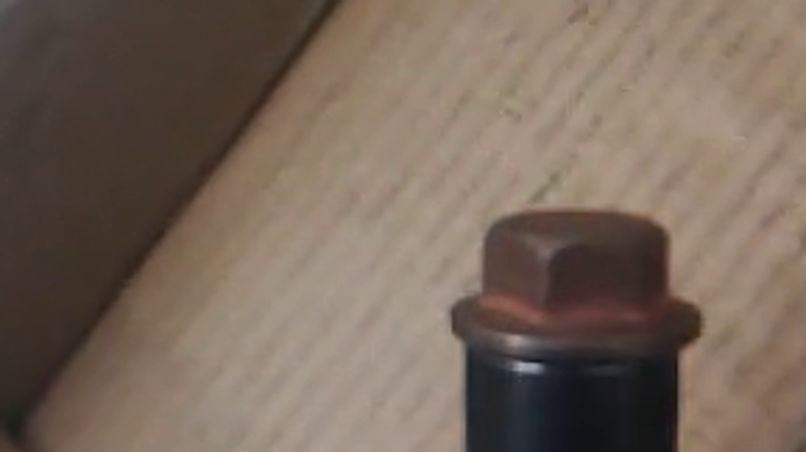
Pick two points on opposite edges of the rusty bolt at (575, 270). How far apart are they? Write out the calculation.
Physical size ≈ 1.2 cm
Edge pixels: (575, 210), (575, 355)
Size in pixels = 355 - 210 = 145 px
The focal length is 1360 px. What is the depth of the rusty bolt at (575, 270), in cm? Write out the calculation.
Depth = focal length * physical size / size in pixels = 1360 * 1.2 / 145 = 11.3 cm
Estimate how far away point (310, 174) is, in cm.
17.4
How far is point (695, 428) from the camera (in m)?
0.147
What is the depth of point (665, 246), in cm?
10.6
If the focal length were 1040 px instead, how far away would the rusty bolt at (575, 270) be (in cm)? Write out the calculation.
Depth = focal length * physical size / size in pixels = 1040 * 1.2 / 145 = 8.6 cm
